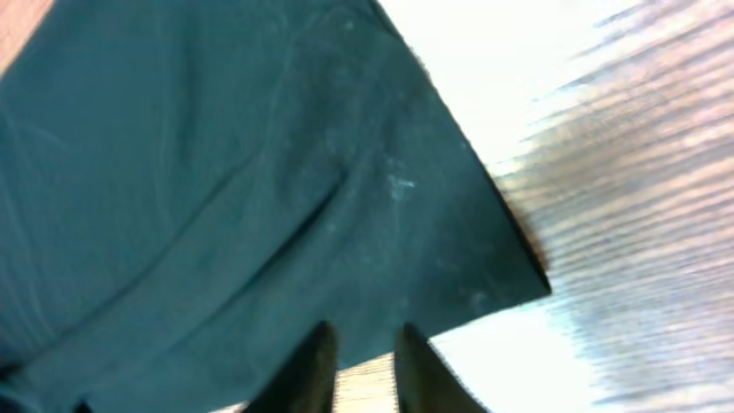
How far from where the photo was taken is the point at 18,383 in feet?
1.201

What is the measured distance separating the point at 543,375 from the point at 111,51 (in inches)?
11.83

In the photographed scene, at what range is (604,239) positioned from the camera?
151 millimetres

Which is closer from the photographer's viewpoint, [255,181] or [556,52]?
[556,52]

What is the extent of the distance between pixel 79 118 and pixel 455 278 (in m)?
0.265

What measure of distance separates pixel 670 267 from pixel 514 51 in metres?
0.105

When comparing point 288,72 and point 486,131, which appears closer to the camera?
point 486,131

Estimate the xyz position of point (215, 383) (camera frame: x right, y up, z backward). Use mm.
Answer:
(-106, -127, -262)

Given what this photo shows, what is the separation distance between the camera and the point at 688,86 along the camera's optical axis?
5.12 inches

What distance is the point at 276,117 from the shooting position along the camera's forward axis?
19.4 centimetres

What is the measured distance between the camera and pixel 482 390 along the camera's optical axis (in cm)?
18.8

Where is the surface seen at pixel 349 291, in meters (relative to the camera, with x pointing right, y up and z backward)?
(-0.008, -0.047, -0.202)

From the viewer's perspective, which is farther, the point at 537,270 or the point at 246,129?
the point at 246,129

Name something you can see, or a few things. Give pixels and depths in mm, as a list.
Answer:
- hem [374,352]: 205 mm

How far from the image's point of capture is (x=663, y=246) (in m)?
0.144

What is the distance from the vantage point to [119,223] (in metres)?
0.260

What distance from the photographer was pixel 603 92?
13.9 centimetres

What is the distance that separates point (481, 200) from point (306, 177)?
8.8 cm
